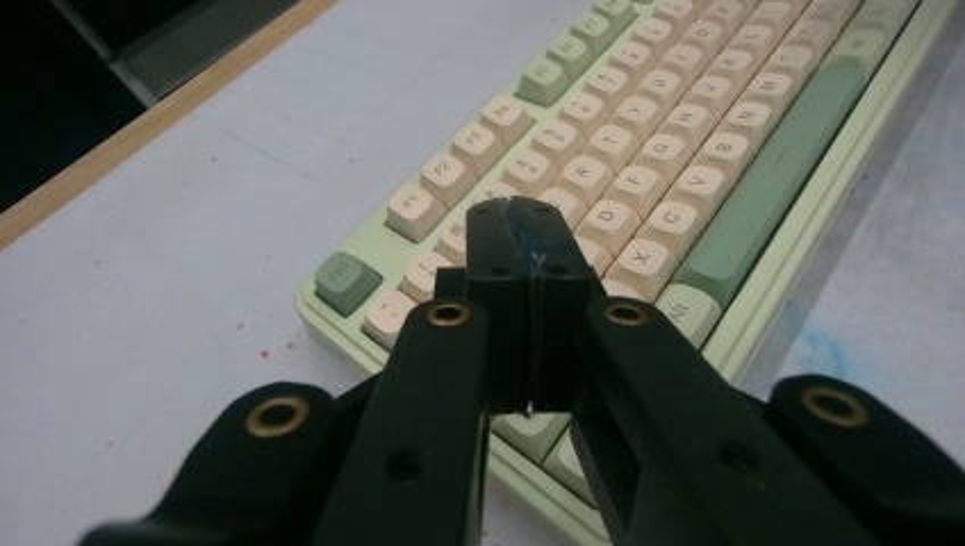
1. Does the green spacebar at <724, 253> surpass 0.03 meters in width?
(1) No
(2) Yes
1
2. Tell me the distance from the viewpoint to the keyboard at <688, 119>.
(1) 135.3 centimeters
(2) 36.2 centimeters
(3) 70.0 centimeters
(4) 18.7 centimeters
4
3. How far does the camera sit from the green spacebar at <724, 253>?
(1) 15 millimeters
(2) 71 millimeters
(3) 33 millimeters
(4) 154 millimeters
4
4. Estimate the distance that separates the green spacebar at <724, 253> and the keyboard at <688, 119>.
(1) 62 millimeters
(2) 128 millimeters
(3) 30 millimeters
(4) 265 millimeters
1
